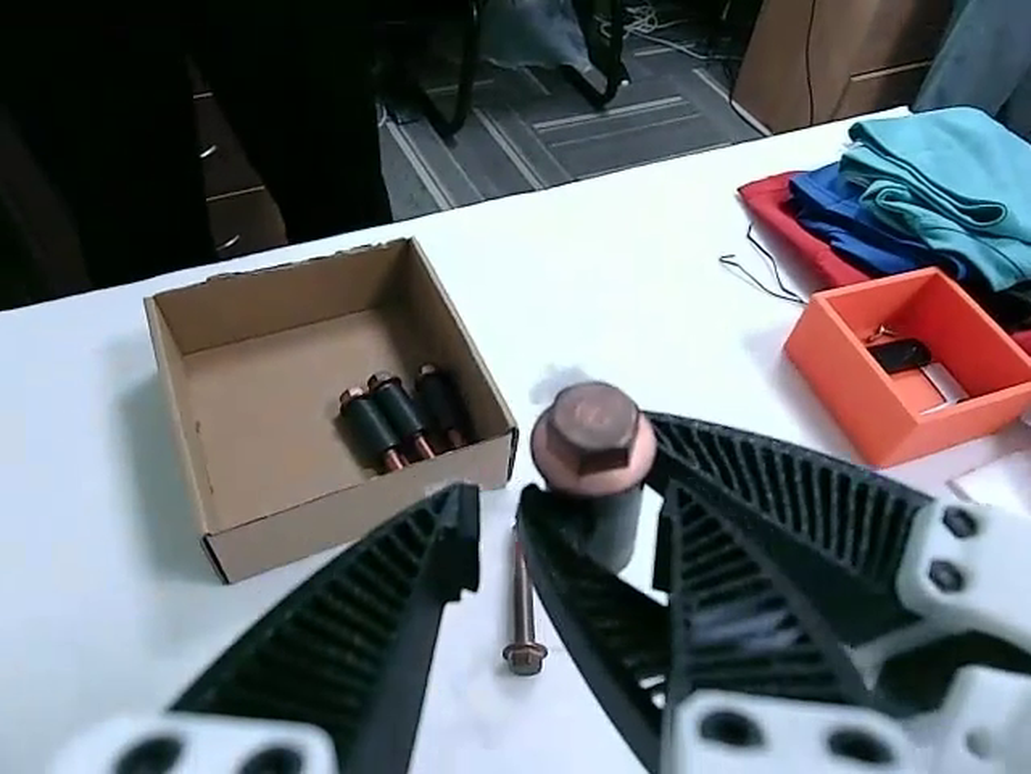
* **camera depth of the cardboard box at (260,350):** 43.7 cm.
* **the bolt at (592,418) depth from viewpoint:** 12.5 cm.
* **gripper opening for the bolt at (592,418):** 1.5 cm.
